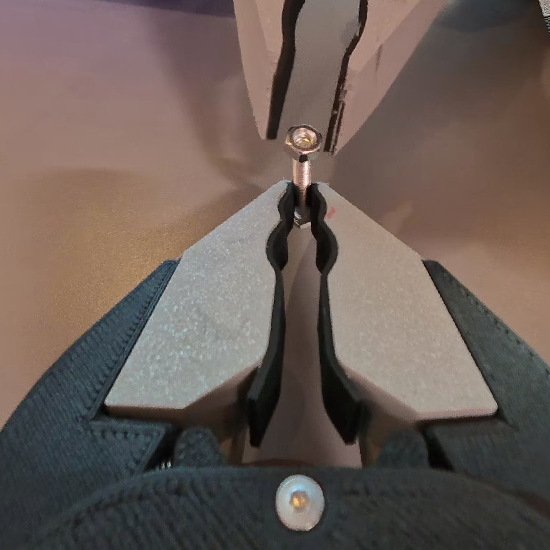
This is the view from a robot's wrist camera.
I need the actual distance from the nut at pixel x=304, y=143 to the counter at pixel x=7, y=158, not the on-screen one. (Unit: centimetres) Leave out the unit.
15.9
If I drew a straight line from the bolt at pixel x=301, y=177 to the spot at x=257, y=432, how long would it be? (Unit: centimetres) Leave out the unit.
7.3
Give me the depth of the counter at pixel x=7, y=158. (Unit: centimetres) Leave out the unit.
19.4
